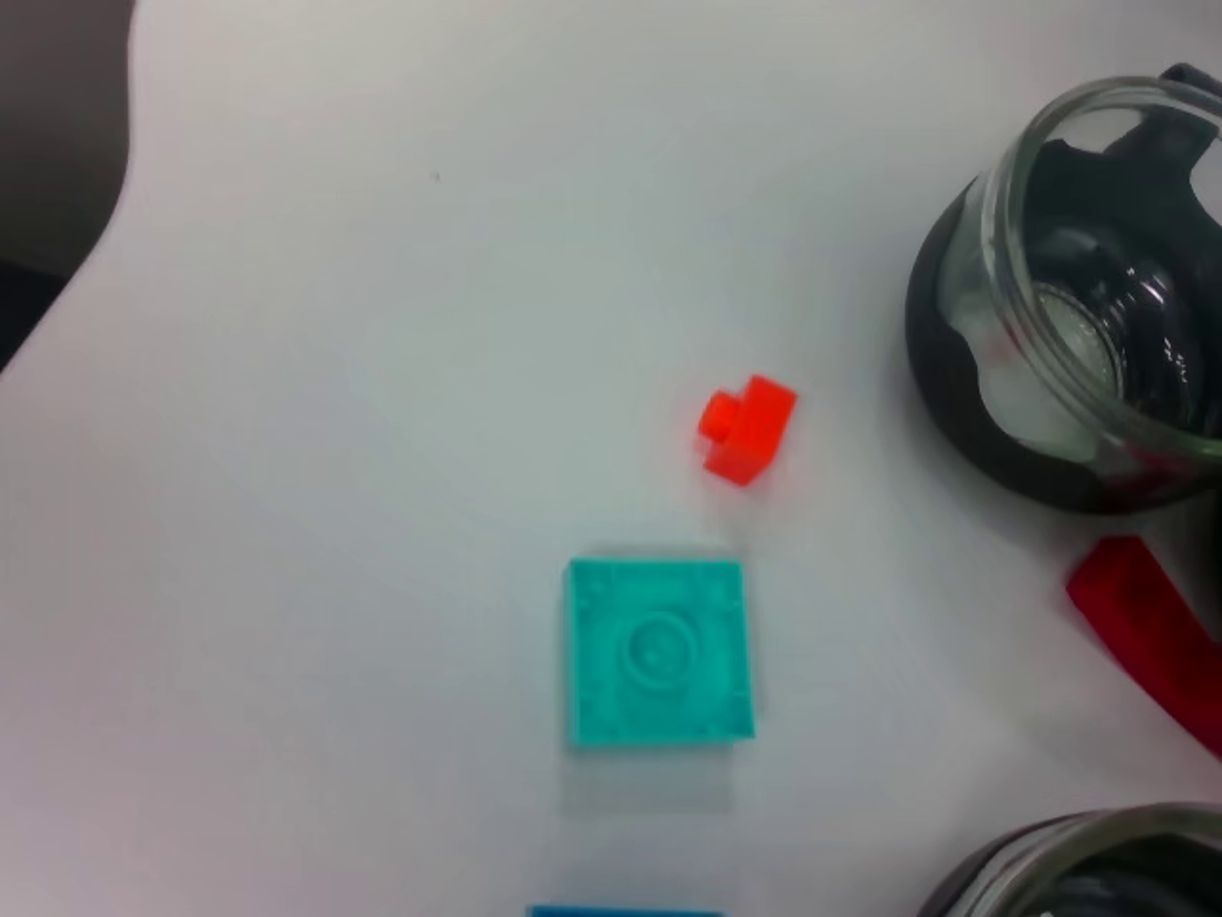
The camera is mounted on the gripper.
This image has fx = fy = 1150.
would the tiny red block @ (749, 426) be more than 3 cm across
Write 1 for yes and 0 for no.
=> 0
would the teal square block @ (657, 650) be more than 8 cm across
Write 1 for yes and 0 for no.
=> 0
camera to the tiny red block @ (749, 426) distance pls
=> 21.6 cm
